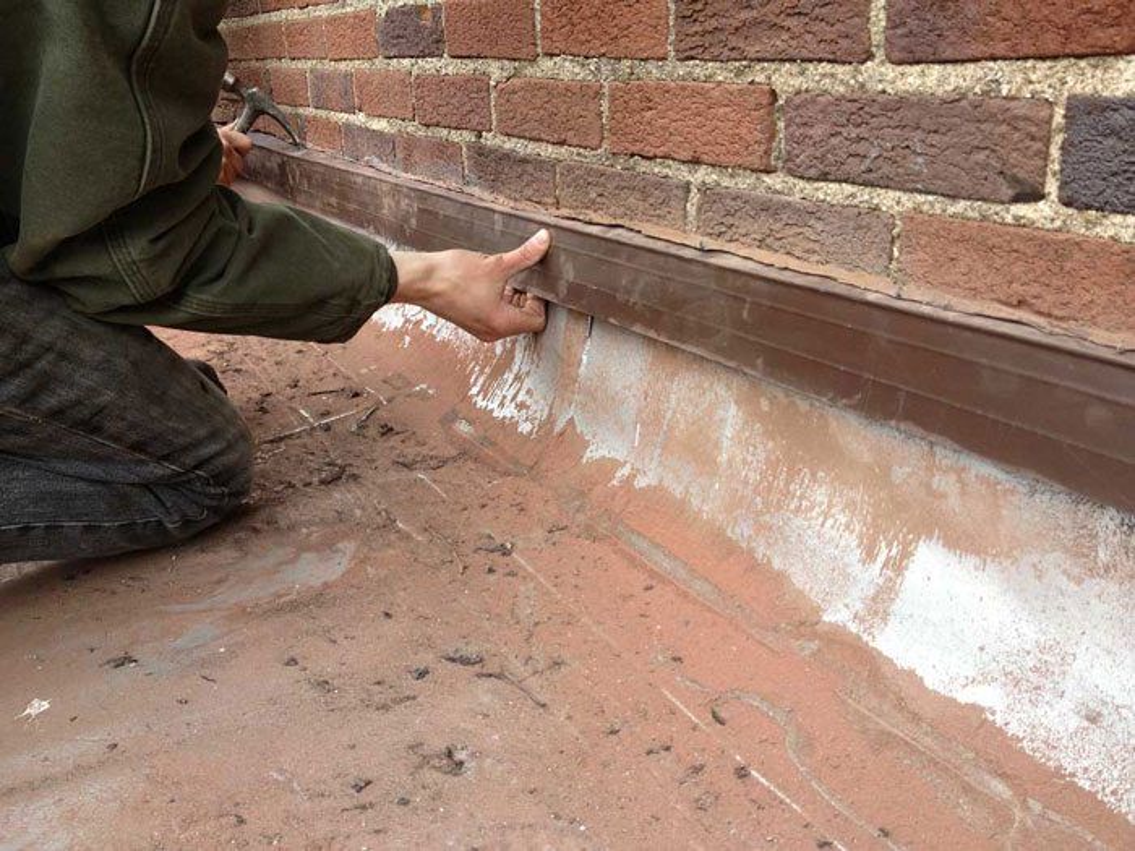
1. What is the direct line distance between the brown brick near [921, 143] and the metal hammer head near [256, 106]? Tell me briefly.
My estimate is 38.3 inches.
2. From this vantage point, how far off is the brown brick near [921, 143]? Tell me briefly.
The brown brick near [921, 143] sits about 36.4 inches away.
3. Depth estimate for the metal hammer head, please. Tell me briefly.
Approximately 66.8 inches.
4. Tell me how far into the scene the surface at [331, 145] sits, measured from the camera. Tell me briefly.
I'd say 65.7 inches.
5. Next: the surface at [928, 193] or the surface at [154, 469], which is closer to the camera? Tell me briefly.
the surface at [928, 193]
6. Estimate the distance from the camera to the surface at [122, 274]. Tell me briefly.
Approximately 40.8 inches.
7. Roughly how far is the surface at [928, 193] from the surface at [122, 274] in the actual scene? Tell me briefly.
Straight line: 21.1 inches.
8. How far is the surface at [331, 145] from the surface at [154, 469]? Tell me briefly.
Around 24.3 inches, point to point.
